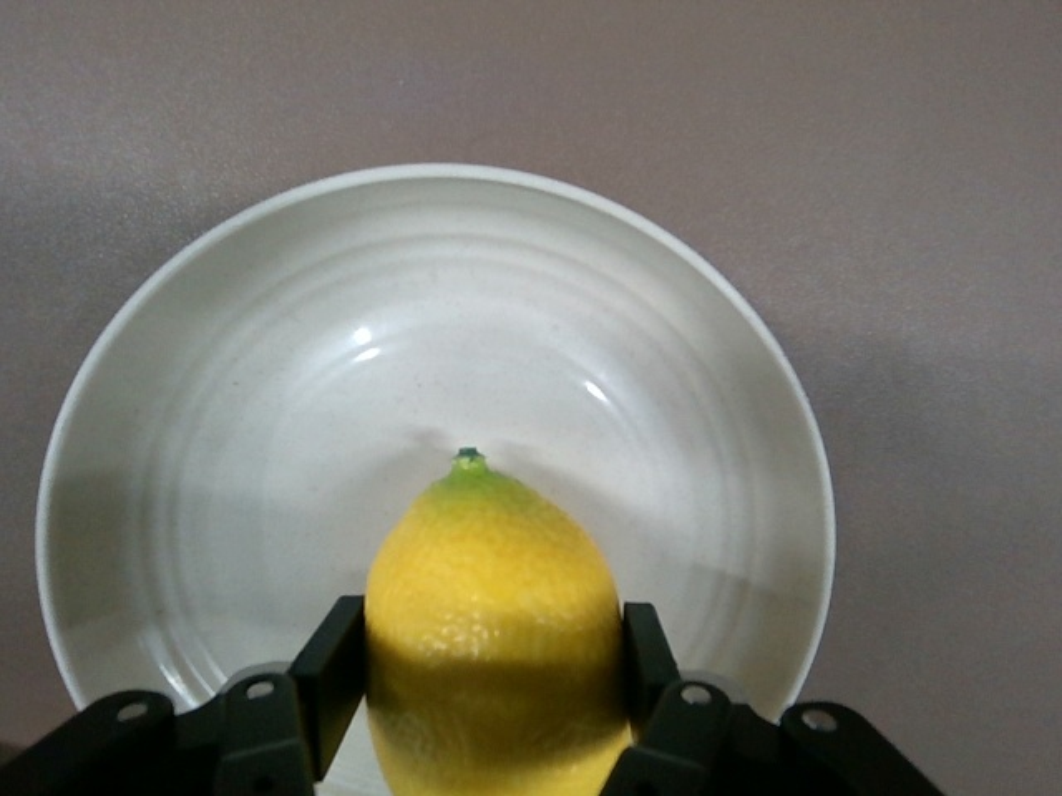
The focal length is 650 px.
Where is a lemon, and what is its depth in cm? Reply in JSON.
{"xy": [495, 630], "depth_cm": 12.9}
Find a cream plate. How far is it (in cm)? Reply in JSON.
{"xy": [382, 319], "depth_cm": 16.4}
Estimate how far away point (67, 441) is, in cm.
14.7
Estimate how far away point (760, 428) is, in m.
0.165
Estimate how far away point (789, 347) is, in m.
0.180
